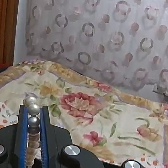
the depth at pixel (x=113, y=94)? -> About 1.355 m.
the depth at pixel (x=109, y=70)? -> About 2.151 m.
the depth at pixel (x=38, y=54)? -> About 2.318 m.
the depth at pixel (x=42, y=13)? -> About 2.107 m.
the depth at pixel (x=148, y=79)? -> About 2.061 m.
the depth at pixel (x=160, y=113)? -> About 1.264 m.
